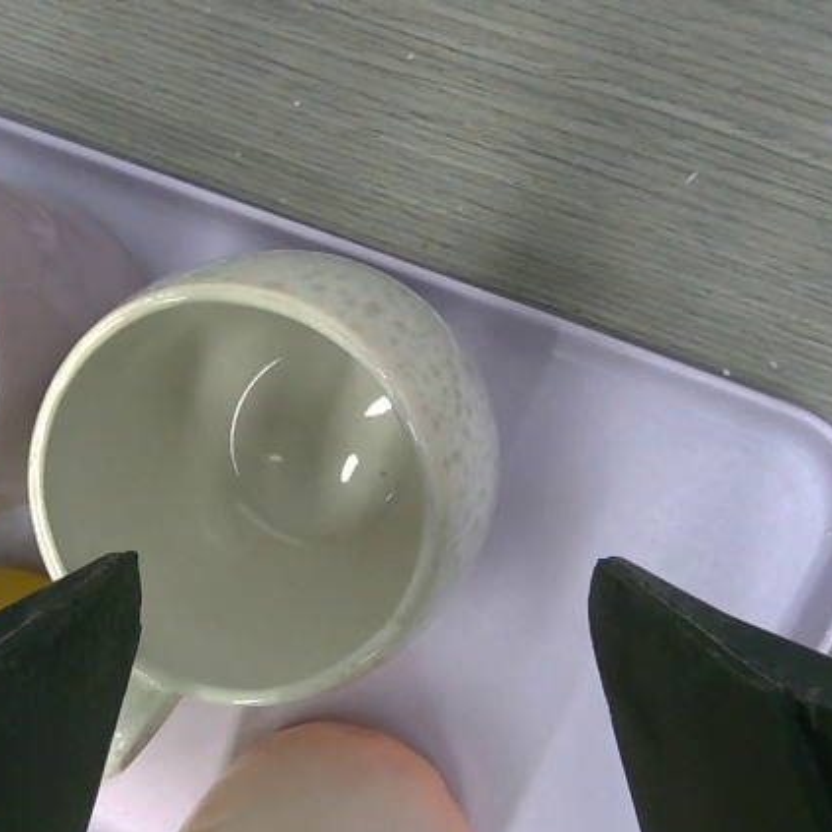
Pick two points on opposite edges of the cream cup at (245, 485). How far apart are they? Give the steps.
Real size ≈ 9.2 cm
Endpoints: (45, 562), (484, 394)
Apparent size = sqrt((484 - 45)^2 + (562 - 394)^2) = 470 px
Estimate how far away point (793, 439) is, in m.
0.200
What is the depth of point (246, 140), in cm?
21.4
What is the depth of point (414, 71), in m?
0.204
